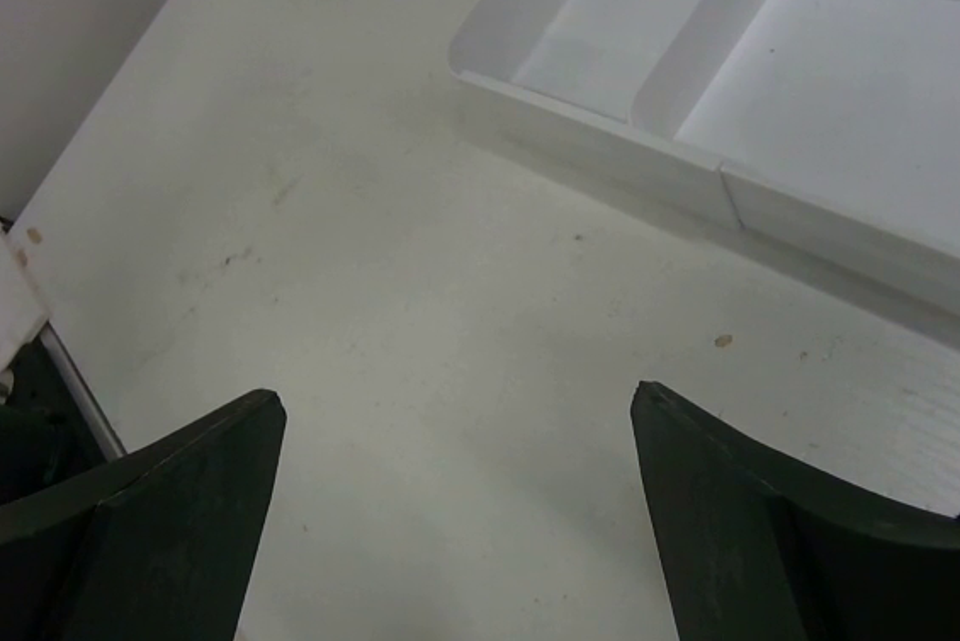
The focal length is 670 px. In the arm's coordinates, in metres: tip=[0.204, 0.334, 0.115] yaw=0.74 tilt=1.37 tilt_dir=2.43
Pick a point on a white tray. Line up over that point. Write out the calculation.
White tray: at (790, 70)
Where the gripper would land: (607, 480)
Error right in the image ~ 0.087 m
Error up in the image ~ 0.132 m
Image right, in the arm's axes = (cos(yaw), sin(yaw)) = (cos(0.74), sin(0.74)) = (0.738, 0.674)
Image up, in the arm's axes = (-sin(yaw), cos(yaw)) = (-0.674, 0.738)
Move = error right * image right + error up * image up = 0.087 * (0.738, 0.674) + 0.132 * (-0.674, 0.738) = (-0.025, 0.156) m
Goal = tip + move = (0.204, 0.334) + (-0.025, 0.156) = (0.179, 0.490) m
Length of the move = sqrt((-0.025)**2 + 0.156**2) = 0.158 m
Lined up before the move (within 0.02 m)? 0.158 >= 0.02, so no
